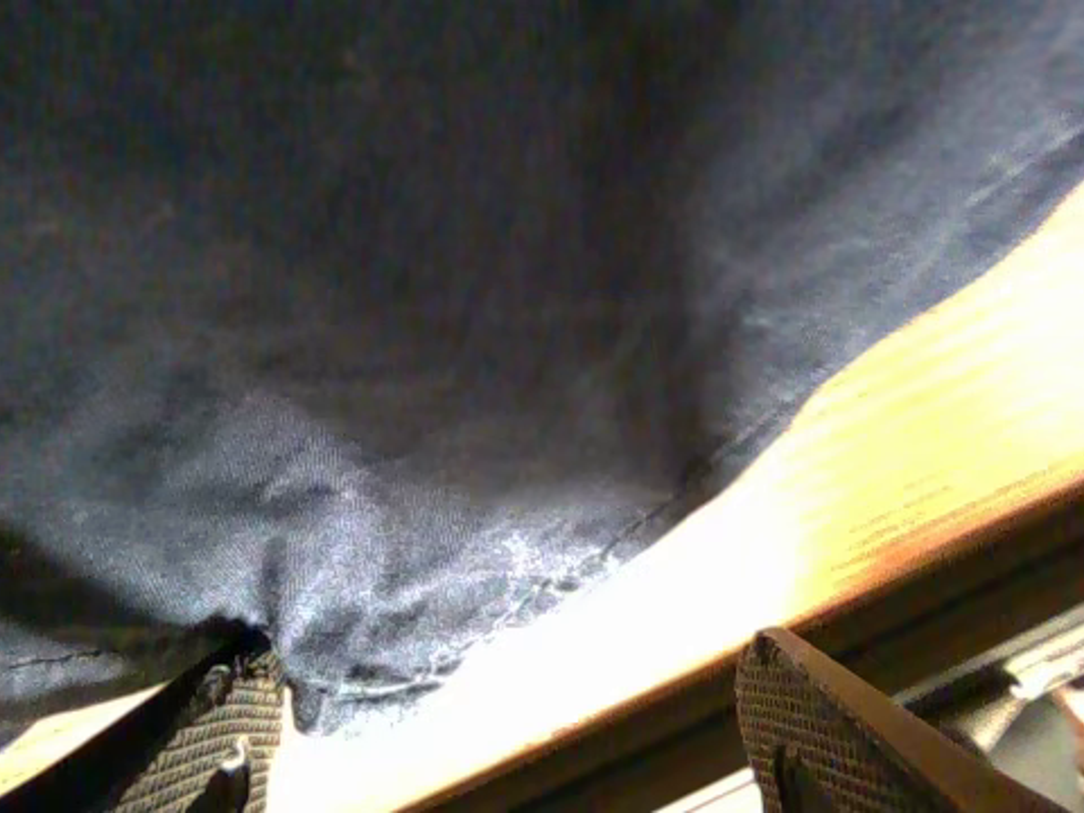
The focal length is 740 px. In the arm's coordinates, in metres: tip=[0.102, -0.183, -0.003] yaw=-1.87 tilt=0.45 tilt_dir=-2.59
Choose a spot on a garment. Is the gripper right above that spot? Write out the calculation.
Garment: at (317, 303)
Where the gripper would land: (479, 598)
Gap right in the picture ≈ -0.014 m
Gap up in the picture ≈ 0.051 m
Picture right, in the arm's axes = (cos(yaw), sin(yaw)) = (cos(-1.87), sin(-1.87)) = (-0.295, -0.956)
Picture up, in the arm's axes = (-sin(yaw), cos(yaw)) = (0.956, -0.295)
Move = gap right × picture right + gap up × picture up = -0.014 × (-0.295, -0.956) + 0.051 × (0.956, -0.295) = (0.053, -0.002) m
New position = tip + move = (0.102, -0.183) + (0.053, -0.002) = (0.155, -0.185) m
Length of the move = √(0.053² + (-0.002)²) = 0.053 m
Lined up (within 0.02 m)? 0.053 ≥ 0.02, so no
